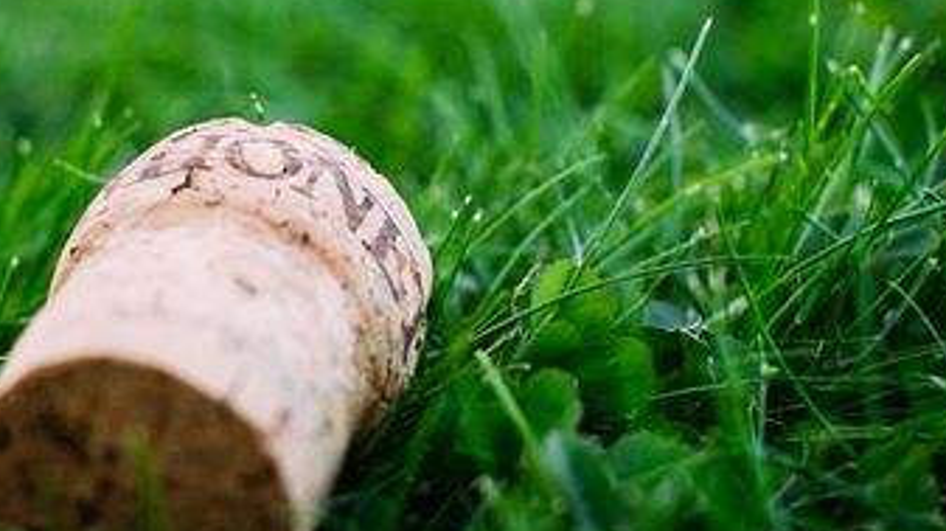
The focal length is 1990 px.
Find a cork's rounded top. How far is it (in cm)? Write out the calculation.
Location: (296, 214)
Opposite edges: (141, 155), (428, 293)
Apparent size = sqrt((428 - 141)^2 + (293 - 155)^2) = 318 px
Physical size ≈ 3.0 cm
Depth = focal length * physical size / apparent size = 1990 * 3.0 / 318 = 18.8 cm
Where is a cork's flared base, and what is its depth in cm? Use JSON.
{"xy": [130, 487], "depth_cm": 16.4}
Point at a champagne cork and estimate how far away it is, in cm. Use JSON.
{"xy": [203, 369], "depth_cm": 16.2}
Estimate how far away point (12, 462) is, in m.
0.17
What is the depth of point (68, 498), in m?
0.17
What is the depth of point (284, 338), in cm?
16.8
